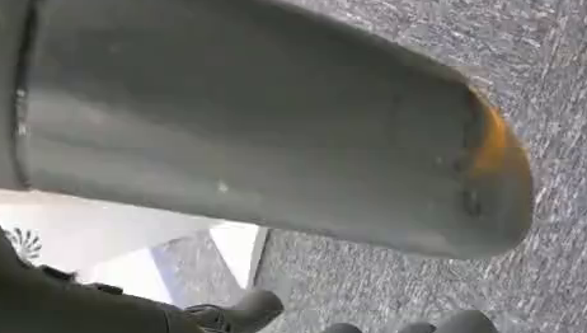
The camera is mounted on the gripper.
Question: What's the range from the camera to the point at (572, 129)?
Answer: 568 mm

Question: Next: the point at (350, 306) or the point at (508, 108), which is closer to the camera?
Answer: the point at (508, 108)

Question: For this image, determine the depth of the point at (538, 328).
Answer: 598 mm

Question: what is distance of the point at (383, 308) to the camera
Answer: 825 mm

Question: Let me know the depth of the point at (582, 168).
Answer: 558 mm

